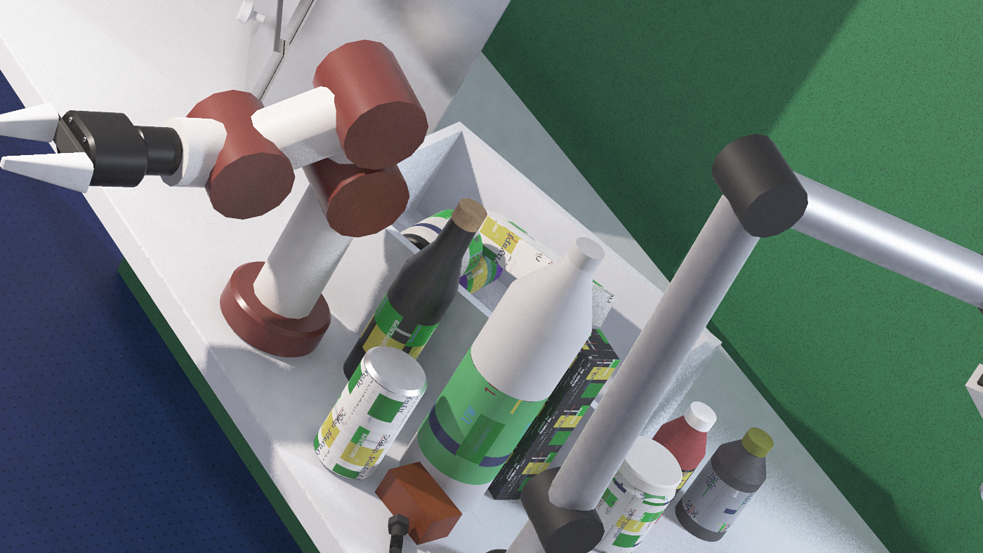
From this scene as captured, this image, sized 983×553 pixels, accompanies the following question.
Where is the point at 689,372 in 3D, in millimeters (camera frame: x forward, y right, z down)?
(2597, 207, 100)

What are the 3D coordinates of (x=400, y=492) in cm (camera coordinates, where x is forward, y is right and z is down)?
(234.4, -8.6, 20.5)

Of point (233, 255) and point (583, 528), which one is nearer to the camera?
point (583, 528)

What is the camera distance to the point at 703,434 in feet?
8.142

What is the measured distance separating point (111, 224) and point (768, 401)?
84.4cm

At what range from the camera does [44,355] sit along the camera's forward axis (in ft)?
11.876

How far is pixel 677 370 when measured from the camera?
214.7 cm

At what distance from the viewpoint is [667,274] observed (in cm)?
303.2

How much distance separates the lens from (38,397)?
354.5 cm

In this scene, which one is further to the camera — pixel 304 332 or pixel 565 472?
pixel 304 332

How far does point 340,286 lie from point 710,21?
669 millimetres

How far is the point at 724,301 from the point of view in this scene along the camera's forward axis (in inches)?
116.84

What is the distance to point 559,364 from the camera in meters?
2.300

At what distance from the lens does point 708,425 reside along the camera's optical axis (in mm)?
2472

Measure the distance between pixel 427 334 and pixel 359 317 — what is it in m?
0.123

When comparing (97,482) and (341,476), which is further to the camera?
(97,482)

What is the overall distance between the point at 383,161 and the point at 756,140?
1.406ft
